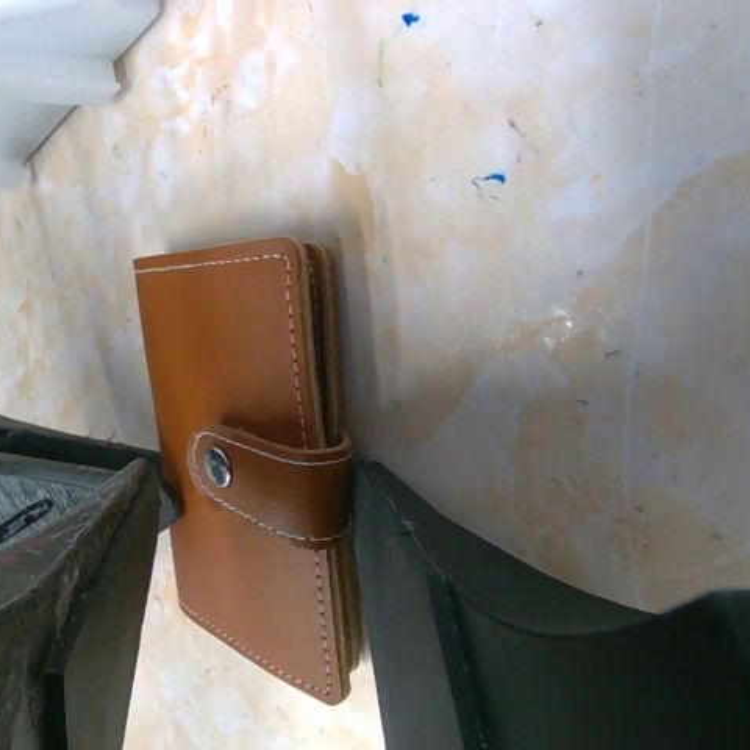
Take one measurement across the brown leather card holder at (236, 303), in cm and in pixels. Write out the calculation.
Physical span ~ 10.8 cm
Opposite edges: (230, 245), (281, 678)
Apparent span = sqrt((281 - 230)**2 + (678 - 245)**2) = 436 px
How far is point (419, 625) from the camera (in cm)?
8.9
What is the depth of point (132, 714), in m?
0.309
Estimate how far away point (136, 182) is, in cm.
21.0
